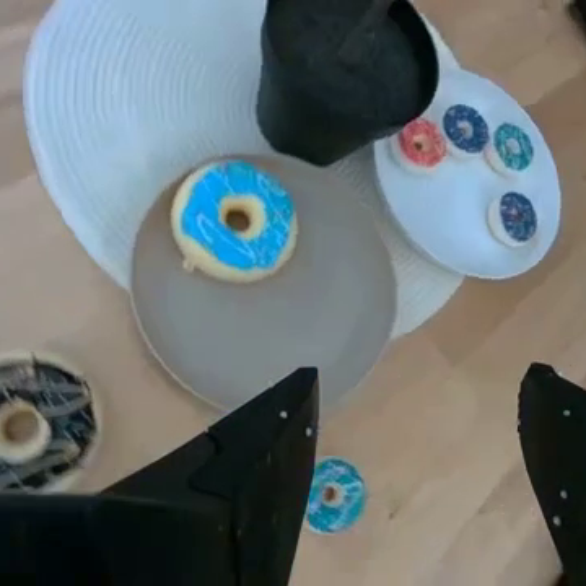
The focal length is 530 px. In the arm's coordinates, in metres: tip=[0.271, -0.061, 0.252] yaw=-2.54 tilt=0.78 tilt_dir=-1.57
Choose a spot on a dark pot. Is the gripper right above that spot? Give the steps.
Dark pot: pixel (341, 74)
Where the gripper would land: (167, 428)
Offset right in the picture: about 0.071 m
Offset up in the picture: about 0.222 m
Picture right, in the arm's axes = (cos(yaw), sin(yaw)) = (cos(-2.54), sin(-2.54)) = (-0.824, -0.566)
Picture up, in the arm's axes = (-sin(yaw), cos(yaw)) = (0.566, -0.824)
Move = offset right * picture right + offset up * picture up = 0.071 * (-0.824, -0.566) + 0.222 * (0.566, -0.824) = (0.067, -0.223) m
New position = tip + move = (0.271, -0.061) + (0.067, -0.223) = (0.338, -0.284) m
Distance to move = sqrt(0.067^2 + (-0.223)^2) = 0.233 m
Lined up (within 0.02 m)? 0.233 >= 0.02, so no
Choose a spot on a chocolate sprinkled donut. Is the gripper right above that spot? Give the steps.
Chocolate sprinkled donut: pixel (8, 425)
Where the gripper would land: (167, 428)
Offset right in the picture: about -0.085 m
Offset up in the picture: about -0.001 m
Picture right, in the arm's axes = (cos(yaw), sin(yaw)) = (cos(-2.54), sin(-2.54)) = (-0.824, -0.566)
Picture up, in the arm's axes = (-sin(yaw), cos(yaw)) = (0.566, -0.824)
Move = offset right * picture right + offset up * picture up = -0.085 * (-0.824, -0.566) + (-0.001) * (0.566, -0.824) = (0.069, 0.049) m
New position = tip + move = (0.271, -0.061) + (0.069, 0.049) = (0.340, -0.012) m
Distance to move = sqrt(0.069^2 + 0.049^2) = 0.085 m
Lined up (within 0.02 m)? 0.085 >= 0.02, so no
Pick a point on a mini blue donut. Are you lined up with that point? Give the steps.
Mini blue donut: pixel (334, 492)
Where the gripper would land: (167, 428)
Offset right in the picture: about 0.107 m
Offset up in the picture: about -0.041 m
Picture right, in the arm's axes = (cos(yaw), sin(yaw)) = (cos(-2.54), sin(-2.54)) = (-0.824, -0.566)
Picture up, in the arm's axes = (-sin(yaw), cos(yaw)) = (0.566, -0.824)
Move = offset right * picture right + offset up * picture up = 0.107 * (-0.824, -0.566) + (-0.041) * (0.566, -0.824) = (-0.111, -0.027) m
New position = tip + move = (0.271, -0.061) + (-0.111, -0.027) = (0.160, -0.088) m
Distance to move = sqrt((-0.111)^2 + (-0.027)^2) = 0.114 m
Lined up (within 0.02 m)? 0.114 >= 0.02, so no
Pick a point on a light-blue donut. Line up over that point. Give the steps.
Light-blue donut: pixel (235, 220)
Where the gripper would land: (167, 428)
Offset right in the picture: about 0.027 m
Offset up in the picture: about 0.137 m
Picture right, in the arm's axes = (cos(yaw), sin(yaw)) = (cos(-2.54), sin(-2.54)) = (-0.824, -0.566)
Picture up, in the arm's axes = (-sin(yaw), cos(yaw)) = (0.566, -0.824)
Move = offset right * picture right + offset up * picture up = 0.027 * (-0.824, -0.566) + 0.137 * (0.566, -0.824) = (0.055, -0.128) m
New position = tip + move = (0.271, -0.061) + (0.055, -0.128) = (0.326, -0.189) m
Distance to move = sqrt(0.055^2 + (-0.128)^2) = 0.139 m
Lined up before moving (within 0.02 m)? 0.139 >= 0.02, so no
